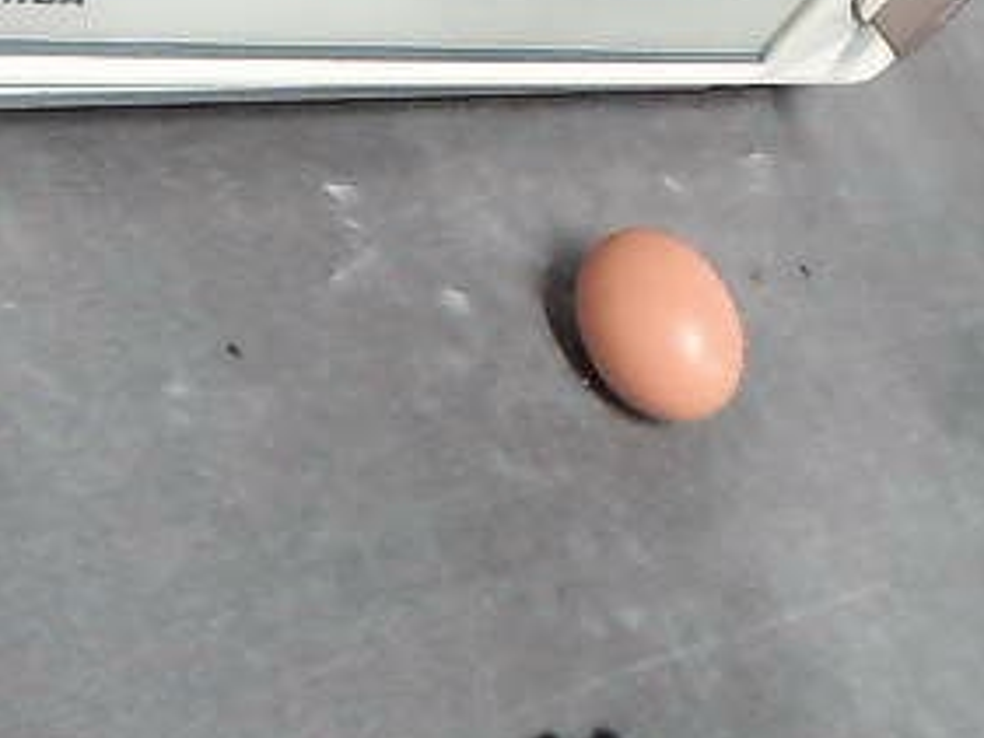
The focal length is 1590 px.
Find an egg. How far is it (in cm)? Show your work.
Pixel: (660, 320)
Endpoints: (660, 232), (660, 417)
Size in the image = 417 − 232 = 185 px
Actual size ≈ 5.3 cm
Depth = focal length × actual size / size in the image = 1590 × 5.3 / 185 = 45.6 cm
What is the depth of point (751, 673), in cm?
43.0
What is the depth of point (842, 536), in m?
0.477
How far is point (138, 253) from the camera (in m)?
0.399
